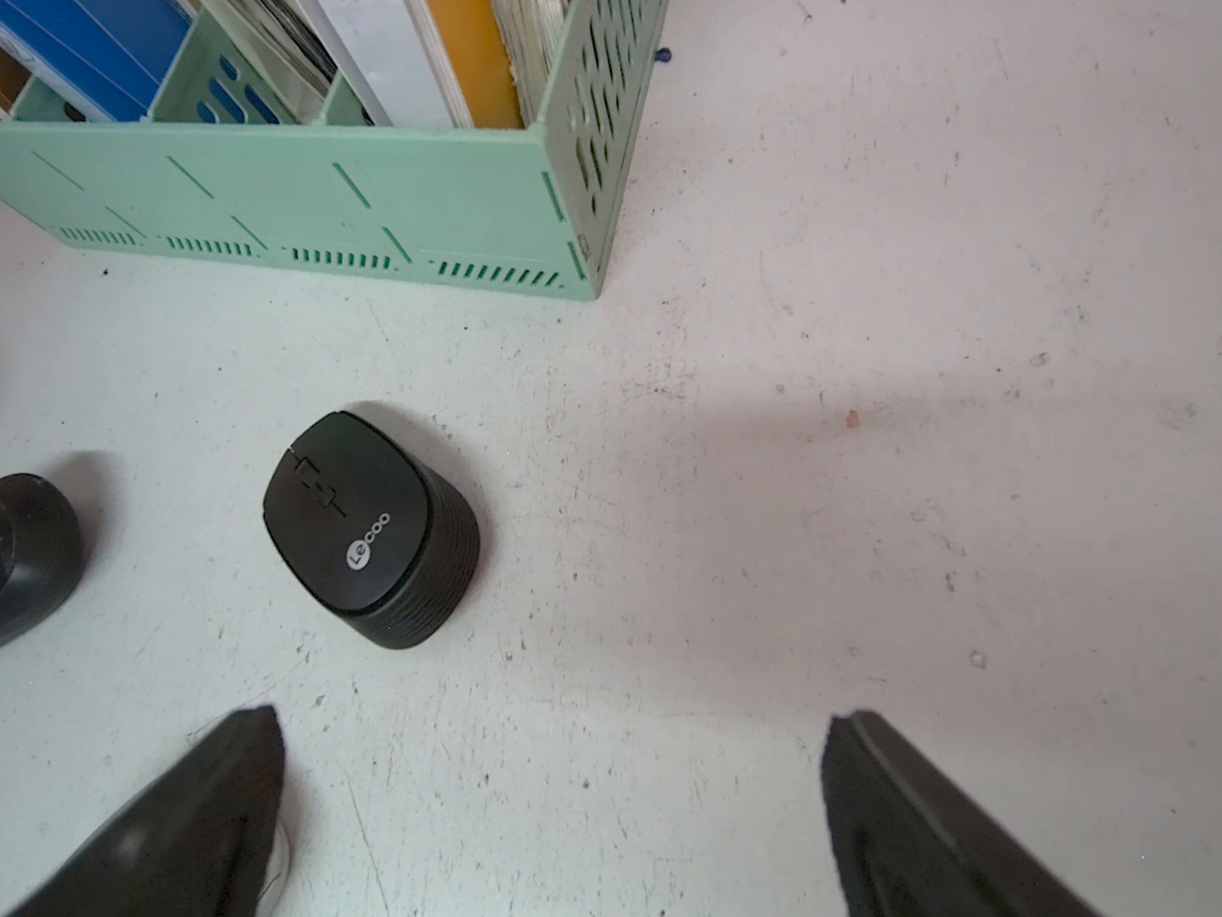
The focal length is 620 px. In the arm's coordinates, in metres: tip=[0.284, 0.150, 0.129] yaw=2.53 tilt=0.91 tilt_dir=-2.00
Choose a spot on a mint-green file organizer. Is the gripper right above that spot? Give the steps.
Mint-green file organizer: pixel (486, 209)
Where the gripper would land: (651, 723)
Gap right in the image ~ -0.044 m
Gap up in the image ~ 0.156 m
Image right, in the arm's axes = (cos(yaw), sin(yaw)) = (cos(2.53), sin(2.53)) = (-0.819, 0.574)
Image up, in the arm's axes = (-sin(yaw), cos(yaw)) = (-0.574, -0.819)
Move = gap right * image right + gap up * image up = -0.044 * (-0.819, 0.574) + 0.156 * (-0.574, -0.819) = (-0.054, -0.153) m
Target = tip + move = (0.284, 0.150) + (-0.054, -0.153) = (0.230, -0.003) m
Distance to move = sqrt((-0.054)**2 + (-0.153)**2) = 0.162 m
Lined up (within 0.02 m)? 0.162 >= 0.02, so no
